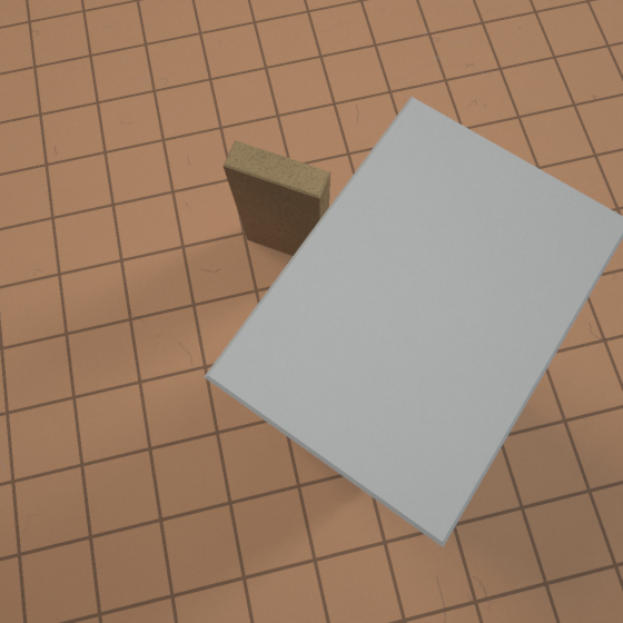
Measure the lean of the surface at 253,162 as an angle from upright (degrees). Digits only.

90

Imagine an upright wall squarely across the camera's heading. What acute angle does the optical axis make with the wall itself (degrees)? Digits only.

15

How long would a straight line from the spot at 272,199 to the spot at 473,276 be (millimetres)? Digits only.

133

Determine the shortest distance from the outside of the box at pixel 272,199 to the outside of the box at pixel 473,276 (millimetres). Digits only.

27

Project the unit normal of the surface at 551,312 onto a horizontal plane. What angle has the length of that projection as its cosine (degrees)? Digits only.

90

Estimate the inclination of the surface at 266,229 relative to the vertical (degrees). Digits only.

0

